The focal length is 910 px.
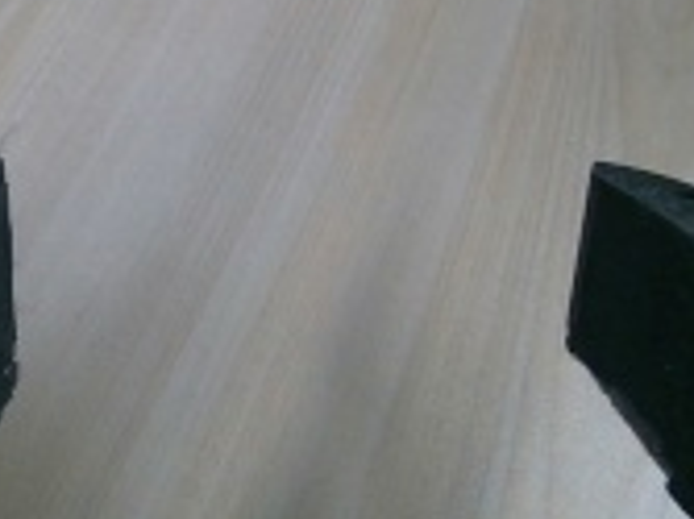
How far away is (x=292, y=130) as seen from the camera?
206 millimetres

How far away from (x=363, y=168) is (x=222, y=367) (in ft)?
0.182

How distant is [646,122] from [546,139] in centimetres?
2.4

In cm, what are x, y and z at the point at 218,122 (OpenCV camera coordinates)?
(-3.0, -3.2, 20.6)

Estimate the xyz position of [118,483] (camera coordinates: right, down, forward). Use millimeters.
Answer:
(-43, 41, 167)

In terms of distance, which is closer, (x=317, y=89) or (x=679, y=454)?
(x=679, y=454)

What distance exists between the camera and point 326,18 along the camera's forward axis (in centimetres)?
22.2

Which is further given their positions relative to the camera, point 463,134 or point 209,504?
point 463,134

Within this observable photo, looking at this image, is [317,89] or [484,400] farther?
[317,89]

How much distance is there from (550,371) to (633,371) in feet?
0.265

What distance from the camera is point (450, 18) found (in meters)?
0.224

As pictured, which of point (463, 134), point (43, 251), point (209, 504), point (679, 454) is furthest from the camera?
point (463, 134)

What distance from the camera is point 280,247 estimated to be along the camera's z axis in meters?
0.192

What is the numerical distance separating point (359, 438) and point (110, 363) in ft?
0.165

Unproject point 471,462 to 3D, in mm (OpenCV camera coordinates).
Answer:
(22, 37, 175)

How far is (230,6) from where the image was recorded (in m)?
0.222

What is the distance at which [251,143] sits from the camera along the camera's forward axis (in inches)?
8.02

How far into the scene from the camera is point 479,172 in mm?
205

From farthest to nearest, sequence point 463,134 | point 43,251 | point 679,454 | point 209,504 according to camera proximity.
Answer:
point 463,134 → point 43,251 → point 209,504 → point 679,454

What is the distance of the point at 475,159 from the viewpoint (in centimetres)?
20.6

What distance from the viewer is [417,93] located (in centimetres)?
21.3

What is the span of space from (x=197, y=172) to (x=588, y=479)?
0.099 metres

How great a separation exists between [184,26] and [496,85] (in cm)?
7.7
